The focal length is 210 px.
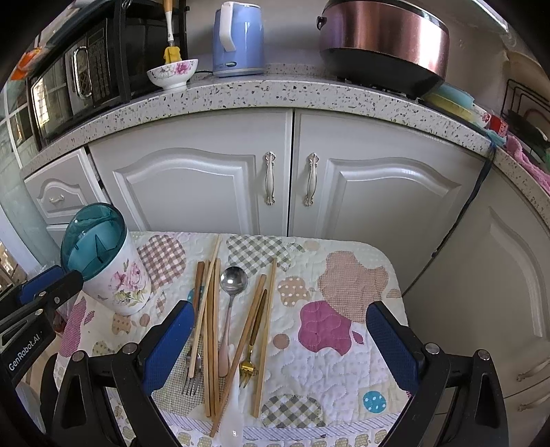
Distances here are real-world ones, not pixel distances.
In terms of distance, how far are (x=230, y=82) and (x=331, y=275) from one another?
329 millimetres

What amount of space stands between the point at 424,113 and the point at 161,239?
0.515 m

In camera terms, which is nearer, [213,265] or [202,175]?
[213,265]

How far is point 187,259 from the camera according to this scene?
34.0cm

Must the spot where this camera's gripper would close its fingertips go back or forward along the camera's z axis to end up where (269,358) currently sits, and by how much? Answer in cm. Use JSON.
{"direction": "forward", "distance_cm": 10.8}

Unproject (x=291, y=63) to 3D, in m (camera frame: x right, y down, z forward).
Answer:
(0.046, -0.597, 0.512)

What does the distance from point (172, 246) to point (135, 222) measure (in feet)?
0.645

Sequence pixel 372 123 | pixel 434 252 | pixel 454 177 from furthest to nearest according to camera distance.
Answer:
1. pixel 434 252
2. pixel 454 177
3. pixel 372 123

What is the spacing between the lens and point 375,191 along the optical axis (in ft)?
1.214

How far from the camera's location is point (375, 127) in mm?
274

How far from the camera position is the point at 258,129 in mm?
295

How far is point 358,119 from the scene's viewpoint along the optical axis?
10.48 inches

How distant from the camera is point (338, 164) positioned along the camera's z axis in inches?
13.38

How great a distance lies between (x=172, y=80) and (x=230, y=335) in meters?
0.510

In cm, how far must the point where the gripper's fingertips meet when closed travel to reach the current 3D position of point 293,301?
17.3

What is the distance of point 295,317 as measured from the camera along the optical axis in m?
0.278

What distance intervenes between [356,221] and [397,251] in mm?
175

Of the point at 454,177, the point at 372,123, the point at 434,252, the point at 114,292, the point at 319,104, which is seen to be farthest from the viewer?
the point at 434,252

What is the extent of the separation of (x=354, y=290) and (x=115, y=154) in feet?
1.691

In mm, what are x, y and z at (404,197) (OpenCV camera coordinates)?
(261, -95, 373)

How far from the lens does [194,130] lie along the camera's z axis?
0.292 metres

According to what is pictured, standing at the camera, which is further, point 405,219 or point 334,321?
point 405,219

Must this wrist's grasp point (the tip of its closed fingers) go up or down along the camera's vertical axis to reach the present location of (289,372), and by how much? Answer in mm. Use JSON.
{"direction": "down", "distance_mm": 120}

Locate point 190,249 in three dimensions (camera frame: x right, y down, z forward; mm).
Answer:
(-154, 10, 354)

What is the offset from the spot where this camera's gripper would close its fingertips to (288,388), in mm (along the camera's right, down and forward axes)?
(12, 135, 81)

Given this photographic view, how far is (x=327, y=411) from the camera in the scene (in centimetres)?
18.7
